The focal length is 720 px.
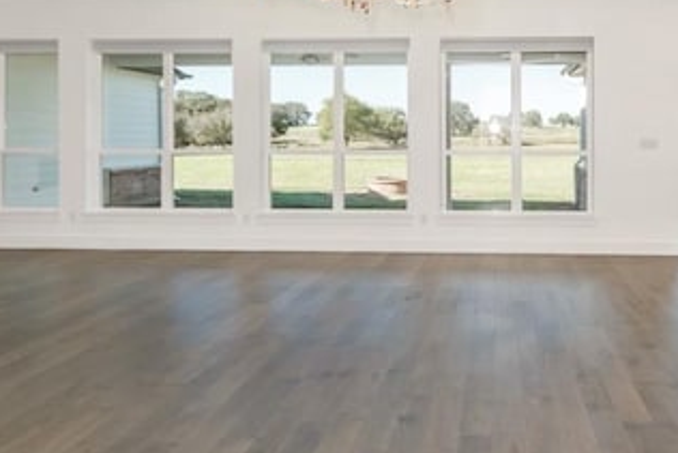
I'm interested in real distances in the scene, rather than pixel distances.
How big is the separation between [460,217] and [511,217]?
1.83 ft

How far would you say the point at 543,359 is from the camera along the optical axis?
3.85 meters

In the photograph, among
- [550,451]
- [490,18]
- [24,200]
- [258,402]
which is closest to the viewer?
[550,451]

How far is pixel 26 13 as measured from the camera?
8.44 m

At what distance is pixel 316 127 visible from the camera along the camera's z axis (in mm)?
8275

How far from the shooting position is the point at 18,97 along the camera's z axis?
349 inches

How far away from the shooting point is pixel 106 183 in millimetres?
8666

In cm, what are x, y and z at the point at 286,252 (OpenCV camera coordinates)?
(-53, 27, 795)

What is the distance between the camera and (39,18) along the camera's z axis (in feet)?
27.7

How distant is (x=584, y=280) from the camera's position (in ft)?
19.8

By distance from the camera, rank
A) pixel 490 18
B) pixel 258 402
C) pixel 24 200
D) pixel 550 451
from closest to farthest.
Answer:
pixel 550 451 < pixel 258 402 < pixel 490 18 < pixel 24 200

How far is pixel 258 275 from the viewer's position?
260 inches

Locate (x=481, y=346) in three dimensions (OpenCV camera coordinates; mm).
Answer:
(832, 692, 4136)

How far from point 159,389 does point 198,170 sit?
16.7ft

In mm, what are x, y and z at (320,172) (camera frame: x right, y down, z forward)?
(-177, -613, 8268)

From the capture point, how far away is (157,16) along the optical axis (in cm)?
819

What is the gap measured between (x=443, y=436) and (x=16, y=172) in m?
7.35

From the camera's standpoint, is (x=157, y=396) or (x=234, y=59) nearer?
(x=157, y=396)

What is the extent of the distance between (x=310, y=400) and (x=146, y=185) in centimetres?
574

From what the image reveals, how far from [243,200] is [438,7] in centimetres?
299

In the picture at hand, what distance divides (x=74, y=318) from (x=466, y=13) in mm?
4823

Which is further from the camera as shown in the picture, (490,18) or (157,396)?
(490,18)

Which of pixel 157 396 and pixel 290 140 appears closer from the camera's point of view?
pixel 157 396
